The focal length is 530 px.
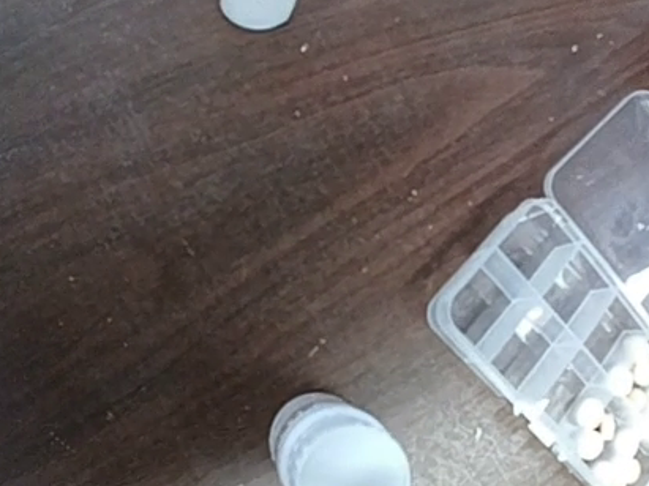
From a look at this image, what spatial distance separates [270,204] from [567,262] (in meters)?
0.113

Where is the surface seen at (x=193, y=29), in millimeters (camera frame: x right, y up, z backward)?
(-52, 83, -193)

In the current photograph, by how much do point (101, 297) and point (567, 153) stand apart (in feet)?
0.595

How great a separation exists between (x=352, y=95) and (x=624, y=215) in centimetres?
13.0

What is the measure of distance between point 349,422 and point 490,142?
0.132 metres

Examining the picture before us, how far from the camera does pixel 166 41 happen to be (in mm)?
190

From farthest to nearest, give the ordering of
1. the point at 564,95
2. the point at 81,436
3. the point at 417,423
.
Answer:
1. the point at 564,95
2. the point at 417,423
3. the point at 81,436

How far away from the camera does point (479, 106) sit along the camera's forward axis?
0.208 metres

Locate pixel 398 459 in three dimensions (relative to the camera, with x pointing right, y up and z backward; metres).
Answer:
(0.018, -0.052, -0.120)

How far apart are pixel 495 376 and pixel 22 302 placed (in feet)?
0.548

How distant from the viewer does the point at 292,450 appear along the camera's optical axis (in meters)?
0.129

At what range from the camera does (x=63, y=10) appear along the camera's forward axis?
18.6cm

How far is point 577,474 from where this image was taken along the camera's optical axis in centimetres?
18.6

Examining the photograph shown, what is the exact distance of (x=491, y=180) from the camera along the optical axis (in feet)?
0.664

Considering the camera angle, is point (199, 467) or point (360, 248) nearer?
point (199, 467)

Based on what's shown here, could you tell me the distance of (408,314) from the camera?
7.36 inches

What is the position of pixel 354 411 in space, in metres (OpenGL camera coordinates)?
(0.008, -0.045, -0.139)

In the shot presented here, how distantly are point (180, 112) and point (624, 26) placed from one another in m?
0.226

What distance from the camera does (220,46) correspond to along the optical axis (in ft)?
0.634

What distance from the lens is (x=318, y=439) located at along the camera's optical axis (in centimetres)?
12.0

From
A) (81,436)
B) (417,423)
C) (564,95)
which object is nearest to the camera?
(81,436)

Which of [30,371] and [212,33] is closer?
[30,371]

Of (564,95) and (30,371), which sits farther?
(564,95)
